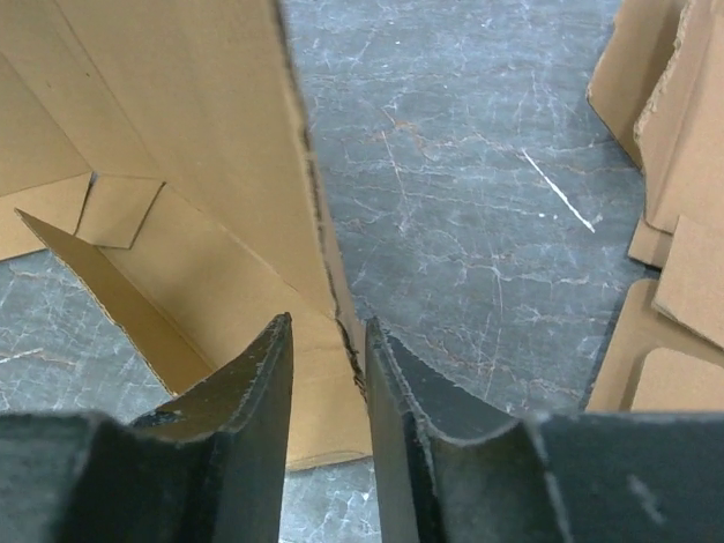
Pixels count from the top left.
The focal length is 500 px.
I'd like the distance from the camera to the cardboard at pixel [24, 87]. Approx. 28.8 centimeters
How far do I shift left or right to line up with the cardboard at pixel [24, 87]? 17.8 centimeters to the left
